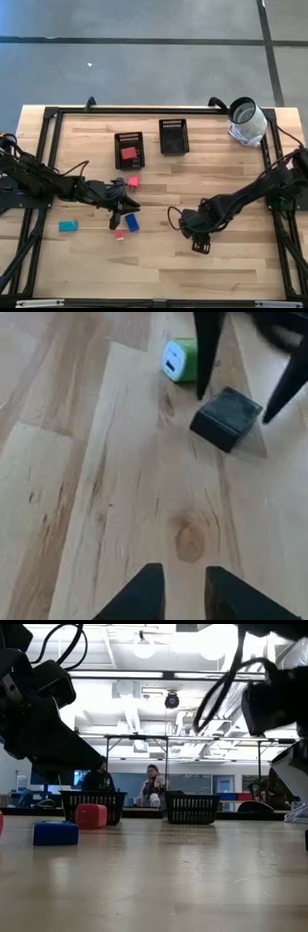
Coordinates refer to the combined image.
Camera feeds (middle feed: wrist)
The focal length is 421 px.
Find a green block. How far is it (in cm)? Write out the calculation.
Pixel: (179, 359)
Edge pixels: (179, 338), (179, 382)
Span in pixels = 382 − 338 = 44 px
Physical span ≈ 3.3 cm
Distance from the camera = focal length × physical span ÷ span in pixels = 421 × 3.3 ÷ 44 = 31.6 cm
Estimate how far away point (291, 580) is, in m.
0.238
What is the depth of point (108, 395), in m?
0.301
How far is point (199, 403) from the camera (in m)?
0.337
